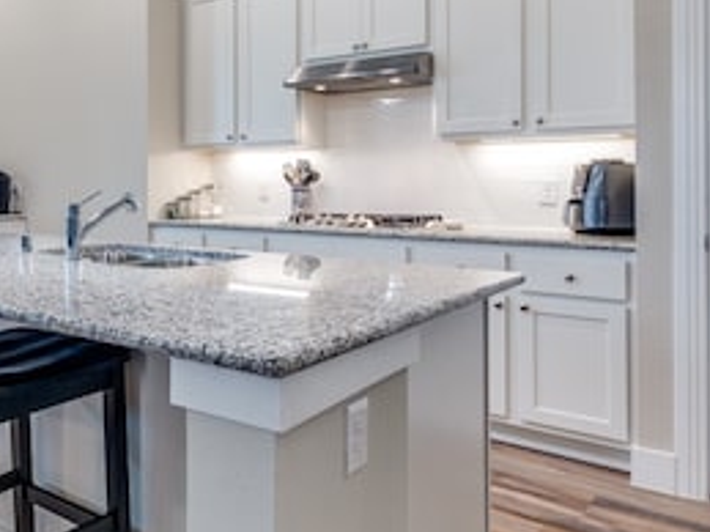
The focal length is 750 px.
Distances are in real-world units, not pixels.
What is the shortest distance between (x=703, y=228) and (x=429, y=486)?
1.65 meters

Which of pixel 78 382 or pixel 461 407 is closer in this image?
pixel 78 382

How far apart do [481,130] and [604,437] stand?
1379mm

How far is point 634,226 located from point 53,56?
3519 mm

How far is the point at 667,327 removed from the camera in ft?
10.1

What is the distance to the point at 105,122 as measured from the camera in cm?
441

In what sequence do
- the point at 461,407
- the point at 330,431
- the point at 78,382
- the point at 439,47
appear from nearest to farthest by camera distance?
1. the point at 330,431
2. the point at 78,382
3. the point at 461,407
4. the point at 439,47

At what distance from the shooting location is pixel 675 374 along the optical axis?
3068mm

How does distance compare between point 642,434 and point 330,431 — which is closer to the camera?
point 330,431

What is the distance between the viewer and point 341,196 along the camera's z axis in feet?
14.3

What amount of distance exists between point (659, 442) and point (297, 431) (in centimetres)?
227

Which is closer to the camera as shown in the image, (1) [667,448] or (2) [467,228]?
(1) [667,448]

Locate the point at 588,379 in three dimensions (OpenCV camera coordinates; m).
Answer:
(0.84, 0.41, 3.27)

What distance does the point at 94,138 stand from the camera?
4478 mm

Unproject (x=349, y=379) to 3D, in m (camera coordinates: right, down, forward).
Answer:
(-0.02, 0.18, 1.28)

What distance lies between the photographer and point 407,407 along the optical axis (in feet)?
5.15

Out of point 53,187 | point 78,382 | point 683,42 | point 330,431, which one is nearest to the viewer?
point 330,431

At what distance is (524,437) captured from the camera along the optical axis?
139 inches

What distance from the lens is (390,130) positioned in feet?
13.8

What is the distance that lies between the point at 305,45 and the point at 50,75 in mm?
1839

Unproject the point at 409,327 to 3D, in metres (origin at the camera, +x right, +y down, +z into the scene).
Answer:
(0.08, 0.10, 1.44)

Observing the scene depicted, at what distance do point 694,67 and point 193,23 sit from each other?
2.70 metres

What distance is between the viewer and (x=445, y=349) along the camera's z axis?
188 centimetres
